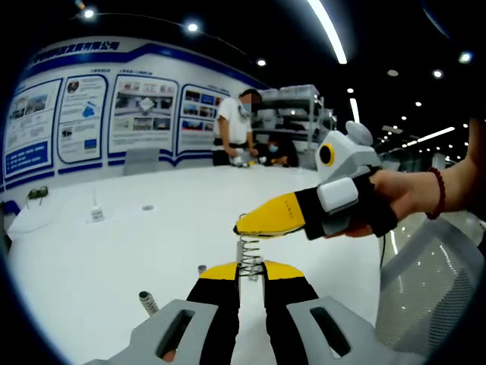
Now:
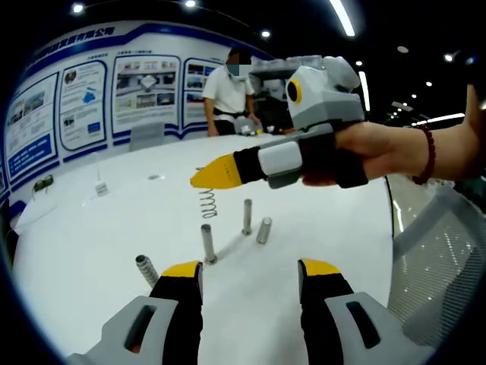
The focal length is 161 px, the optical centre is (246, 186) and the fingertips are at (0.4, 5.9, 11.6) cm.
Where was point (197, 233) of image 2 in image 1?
[195, 272]
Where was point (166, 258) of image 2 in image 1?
[165, 293]
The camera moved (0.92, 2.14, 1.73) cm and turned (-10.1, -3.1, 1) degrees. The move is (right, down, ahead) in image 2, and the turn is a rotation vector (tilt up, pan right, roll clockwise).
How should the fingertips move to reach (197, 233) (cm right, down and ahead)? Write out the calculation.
Match in image 1: (195, 272)
Lens distortion: too large to triangulate
Depth by eye: about 24.2 cm
Right of the camera: about -7.9 cm
Down from the camera: about 7.4 cm
From the fingertips = (right, down, depth) - fingertips = (-7.9, 7.4, 24.2) - (0.4, 5.9, 11.6) = (-8.3, 1.5, 12.6) cm
Between the fingers? no
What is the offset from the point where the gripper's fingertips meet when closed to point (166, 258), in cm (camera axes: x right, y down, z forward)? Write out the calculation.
Match in image 1: (165, 293)
Lens distortion: too large to triangulate
Depth by eye: about 18.6 cm
Right of the camera: about -11.1 cm
Down from the camera: about 10.0 cm
From the fingertips = (right, down, depth) - fingertips = (-11.1, 10.0, 18.6) - (0.4, 5.9, 11.6) = (-11.5, 4.1, 7.0) cm
Between the fingers? no
